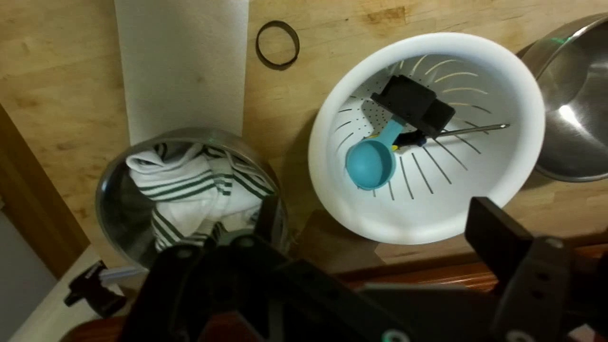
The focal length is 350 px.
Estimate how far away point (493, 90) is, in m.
0.411
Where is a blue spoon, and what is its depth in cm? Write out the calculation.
Location: (370, 156)
Opposite edges: (368, 138), (394, 172)
Size in pixels = √((394 - 368)² + (172 - 138)²) = 43 px
True size ≈ 6.0 cm
Depth = focal length × true size / size in pixels = 350 × 6.0 / 43 = 48.8 cm
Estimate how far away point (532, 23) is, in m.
0.474
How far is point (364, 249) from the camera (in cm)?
67.2
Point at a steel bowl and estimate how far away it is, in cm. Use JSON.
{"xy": [573, 60], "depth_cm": 49.2}
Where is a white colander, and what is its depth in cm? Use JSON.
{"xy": [473, 164], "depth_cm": 48.3}
